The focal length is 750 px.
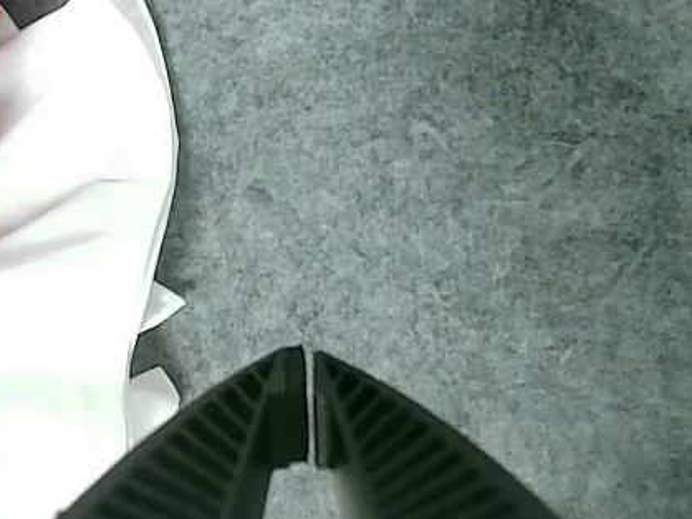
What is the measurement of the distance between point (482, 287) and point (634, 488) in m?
0.087

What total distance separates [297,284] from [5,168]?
112 millimetres

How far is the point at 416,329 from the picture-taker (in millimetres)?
266

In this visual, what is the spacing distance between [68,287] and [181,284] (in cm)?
4.6

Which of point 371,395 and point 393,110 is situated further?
point 393,110

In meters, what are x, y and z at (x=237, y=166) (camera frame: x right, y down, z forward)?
(-0.039, -0.033, 0.267)

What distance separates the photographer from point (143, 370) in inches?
10.93

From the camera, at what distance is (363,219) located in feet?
0.867

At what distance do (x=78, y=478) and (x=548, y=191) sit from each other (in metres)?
0.180

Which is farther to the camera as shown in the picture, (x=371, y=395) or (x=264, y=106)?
(x=264, y=106)

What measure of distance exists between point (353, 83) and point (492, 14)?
0.053 metres

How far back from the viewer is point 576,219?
0.256 meters

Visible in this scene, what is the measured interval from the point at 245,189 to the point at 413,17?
0.084m

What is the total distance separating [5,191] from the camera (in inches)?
10.56

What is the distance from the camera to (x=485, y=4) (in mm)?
253

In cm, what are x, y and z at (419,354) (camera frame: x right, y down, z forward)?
(2.6, 3.4, 26.7)

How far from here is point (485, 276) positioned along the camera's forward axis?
10.29 inches

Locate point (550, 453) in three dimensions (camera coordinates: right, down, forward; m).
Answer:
(0.072, 0.068, 0.265)

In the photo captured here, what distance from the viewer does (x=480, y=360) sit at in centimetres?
26.4

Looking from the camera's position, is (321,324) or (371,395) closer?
(371,395)

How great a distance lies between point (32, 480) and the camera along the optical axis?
0.233 metres
